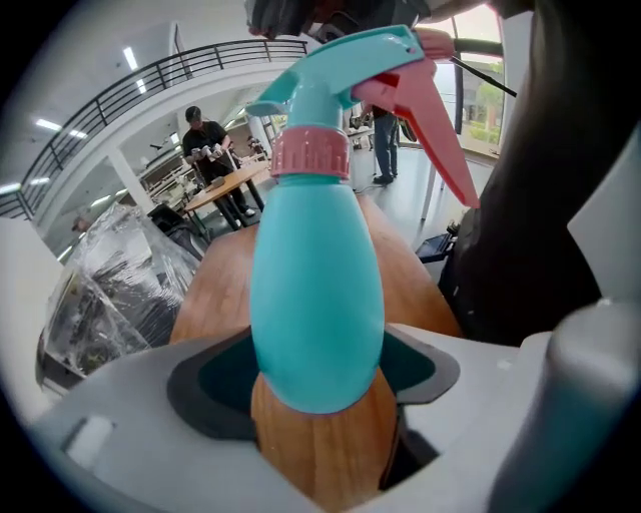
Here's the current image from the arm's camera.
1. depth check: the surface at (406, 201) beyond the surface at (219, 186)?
yes
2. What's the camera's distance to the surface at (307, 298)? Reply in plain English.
Looks like 6.7 centimetres.
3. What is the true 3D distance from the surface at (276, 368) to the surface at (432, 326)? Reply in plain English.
About 23.0 centimetres, straight-line.
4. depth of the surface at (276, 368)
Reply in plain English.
About 7.2 centimetres.
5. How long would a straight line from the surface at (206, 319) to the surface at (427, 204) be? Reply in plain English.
Straight line: 175.0 centimetres.
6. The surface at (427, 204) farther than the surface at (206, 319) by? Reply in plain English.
I'd say 99.3 centimetres.
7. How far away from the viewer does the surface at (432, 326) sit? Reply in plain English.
About 18.5 centimetres.
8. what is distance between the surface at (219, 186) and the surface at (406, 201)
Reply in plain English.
About 201.6 centimetres apart.
